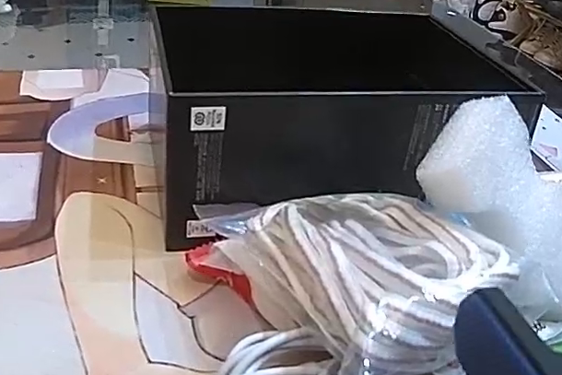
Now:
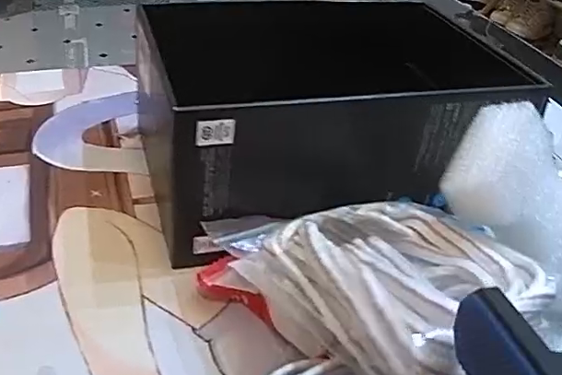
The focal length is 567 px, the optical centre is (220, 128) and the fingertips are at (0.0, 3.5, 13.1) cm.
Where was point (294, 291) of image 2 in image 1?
[270, 267]
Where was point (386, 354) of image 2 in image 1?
[343, 319]
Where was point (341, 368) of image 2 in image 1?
[306, 337]
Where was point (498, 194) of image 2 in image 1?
[468, 180]
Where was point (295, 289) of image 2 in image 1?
[271, 265]
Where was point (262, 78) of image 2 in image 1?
[263, 77]
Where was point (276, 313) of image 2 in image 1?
[257, 293]
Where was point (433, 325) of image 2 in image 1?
[390, 293]
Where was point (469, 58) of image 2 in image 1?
[466, 66]
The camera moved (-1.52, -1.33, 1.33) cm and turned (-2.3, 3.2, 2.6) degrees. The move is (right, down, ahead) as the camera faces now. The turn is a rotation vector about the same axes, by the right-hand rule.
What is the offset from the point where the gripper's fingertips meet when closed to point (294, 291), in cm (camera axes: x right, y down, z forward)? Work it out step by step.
Match in image 1: (270, 267)
Lens distortion: small
With the camera's turn undone = (270, 267) rotated by (2.3, -3.2, -2.6) degrees = (244, 241)
Disparity in x = 244 - 294 = -50 px
Pixels from centre = 244 - 220 = 24 px
Depth = (focal length * move right - pixels from centre * move ahead) / disparity = (567 * (-1.52) - 24 * 1.33) / (-50) = (-861.84 - 31.92) / (-50) = -893.76 / (-50) = 17.9 cm
Right of the camera ~ 2.4 cm
Down from the camera ~ 5.3 cm
From the fingertips = (right, down, depth) - fingertips = (2.4, 5.3, 17.9) - (0.0, 3.5, 13.1) = (2.4, 1.8, 4.8) cm
Between the fingers? no
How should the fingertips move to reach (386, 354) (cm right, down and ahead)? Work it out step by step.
Match in image 1: (343, 319)
Lens distortion: too large to triangulate
Estimated depth ~ 12.6 cm
Right of the camera ~ 4.0 cm
Down from the camera ~ 5.5 cm
From the fingertips = (right, down, depth) - fingertips = (4.0, 5.5, 12.6) - (0.0, 3.5, 13.1) = (4.0, 2.0, -0.5) cm
Between the fingers? maybe
